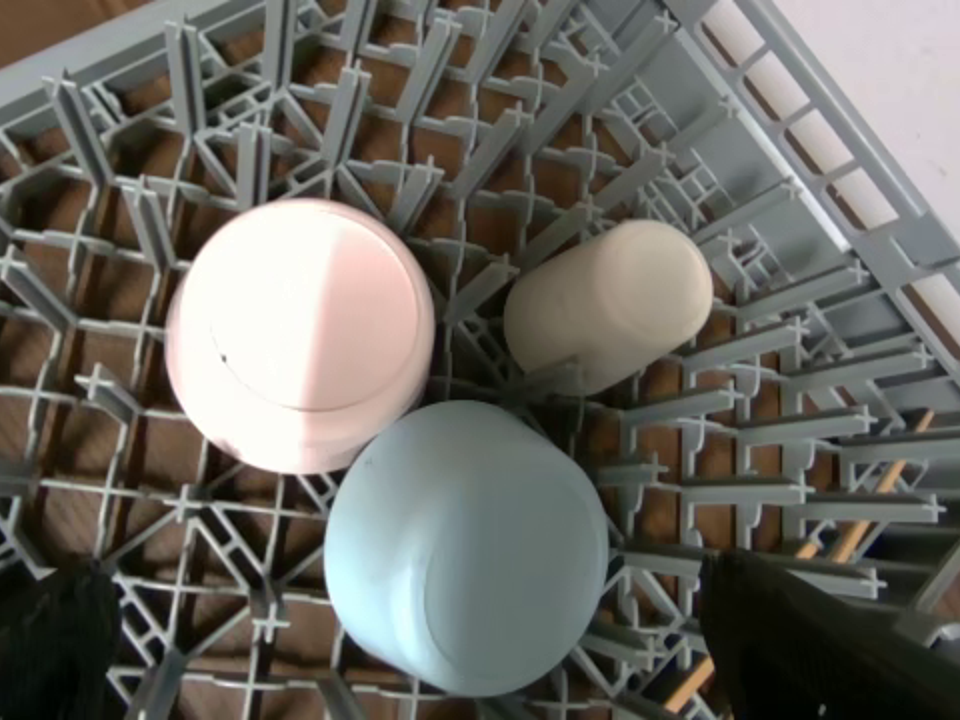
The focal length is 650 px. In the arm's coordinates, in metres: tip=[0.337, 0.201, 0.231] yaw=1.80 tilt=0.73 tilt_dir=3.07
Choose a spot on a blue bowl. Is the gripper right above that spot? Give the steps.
Blue bowl: at (467, 541)
Going straight down, the gripper lands at: (273, 537)
Error right in the image ≈ 0.061 m
Error up in the image ≈ 0.002 m
Image right, in the arm's axes = (cos(yaw), sin(yaw)) = (cos(1.80), sin(1.80)) = (-0.227, 0.974)
Image up, in the arm's axes = (-sin(yaw), cos(yaw)) = (-0.974, -0.227)
Move = error right × image right + error up × image up = 0.061 × (-0.227, 0.974) + 0.002 × (-0.974, -0.227) = (-0.016, 0.059) m
Target = tip + move = (0.337, 0.201) + (-0.016, 0.059) = (0.321, 0.260) m
Distance to move = √((-0.016)² + 0.059²) = 0.061 m
Lined up (within 0.02 m)? 0.061 ≥ 0.02, so no
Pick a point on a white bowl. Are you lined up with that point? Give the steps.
White bowl: at (299, 329)
Going straight down, the gripper lands at: (273, 537)
Error right in the image ≈ -0.002 m
Error up in the image ≈ 0.080 m
Image right, in the arm's axes = (cos(yaw), sin(yaw)) = (cos(1.80), sin(1.80)) = (-0.227, 0.974)
Image up, in the arm's axes = (-sin(yaw), cos(yaw)) = (-0.974, -0.227)
Move = error right × image right + error up × image up = -0.002 × (-0.227, 0.974) + 0.080 × (-0.974, -0.227) = (-0.077, -0.020) m
Target = tip + move = (0.337, 0.201) + (-0.077, -0.020) = (0.260, 0.181) m
Distance to move = √((-0.077)² + (-0.020)²) = 0.080 m
Lined up (within 0.02 m)? 0.080 ≥ 0.02, so no
